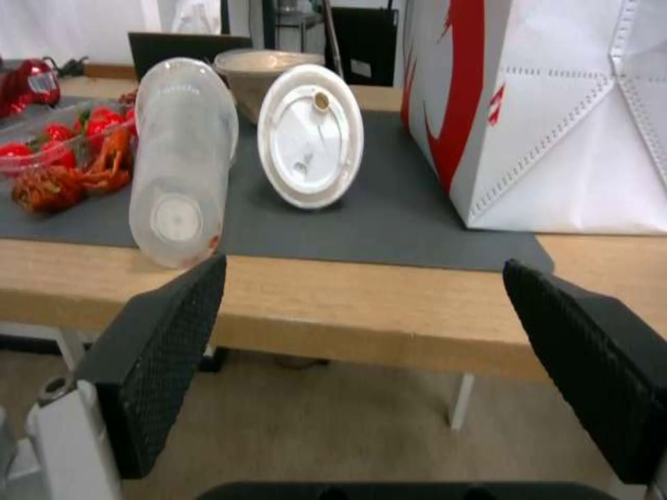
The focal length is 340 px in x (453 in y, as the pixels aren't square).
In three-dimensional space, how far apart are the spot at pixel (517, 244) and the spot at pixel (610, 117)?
0.093 meters
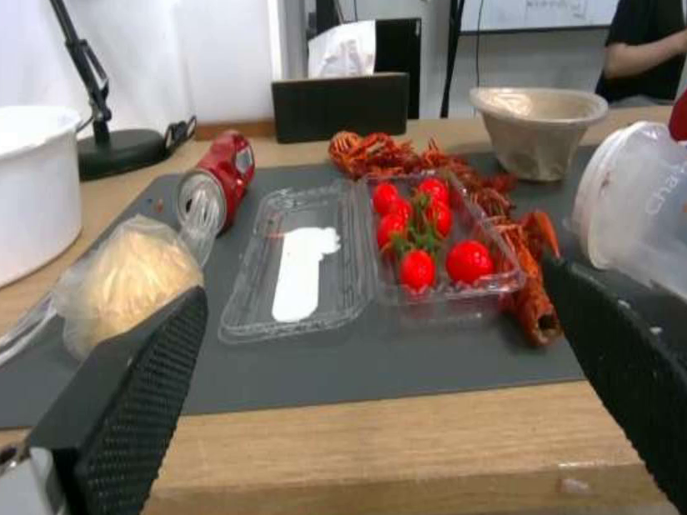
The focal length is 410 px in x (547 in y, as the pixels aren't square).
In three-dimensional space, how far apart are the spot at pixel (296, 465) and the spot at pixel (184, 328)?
0.120 meters
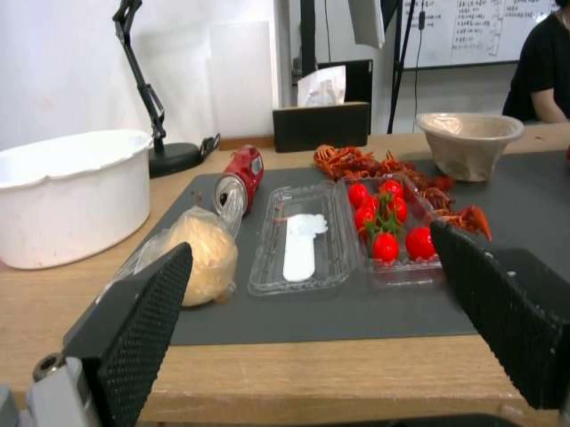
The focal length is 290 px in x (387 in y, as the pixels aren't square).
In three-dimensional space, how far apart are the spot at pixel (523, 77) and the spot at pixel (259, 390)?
2.035 meters
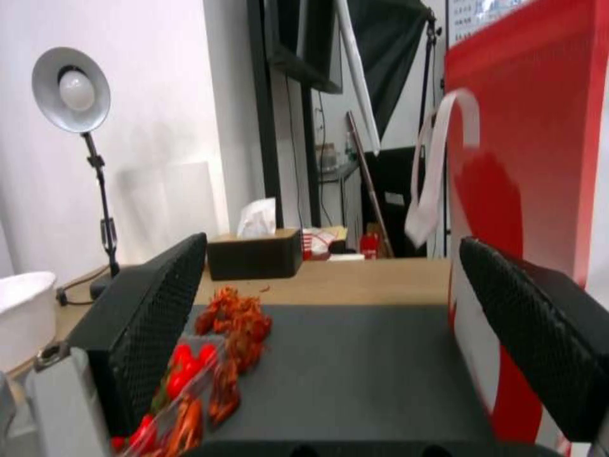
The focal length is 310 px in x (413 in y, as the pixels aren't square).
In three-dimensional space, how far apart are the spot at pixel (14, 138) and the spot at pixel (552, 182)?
1.470 meters
